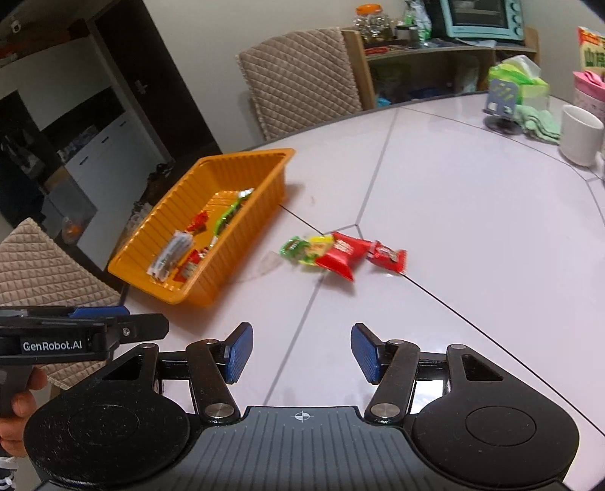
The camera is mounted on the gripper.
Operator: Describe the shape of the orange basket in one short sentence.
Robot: The orange basket is rectangular with an open top.
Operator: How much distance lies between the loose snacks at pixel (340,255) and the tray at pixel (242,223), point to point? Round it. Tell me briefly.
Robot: roughly 13 cm
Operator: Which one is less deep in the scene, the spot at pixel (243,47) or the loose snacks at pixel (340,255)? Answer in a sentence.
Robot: The closer one is the loose snacks at pixel (340,255).
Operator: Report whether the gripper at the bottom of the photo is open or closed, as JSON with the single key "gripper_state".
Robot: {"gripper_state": "open"}
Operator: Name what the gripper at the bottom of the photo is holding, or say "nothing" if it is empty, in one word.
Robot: Nothing
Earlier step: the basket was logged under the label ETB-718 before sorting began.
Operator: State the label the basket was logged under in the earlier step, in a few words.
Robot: Label ETB-718
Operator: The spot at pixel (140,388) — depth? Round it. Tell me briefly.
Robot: About 6 cm.
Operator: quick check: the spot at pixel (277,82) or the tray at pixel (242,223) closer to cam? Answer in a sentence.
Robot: The tray at pixel (242,223) is closest.
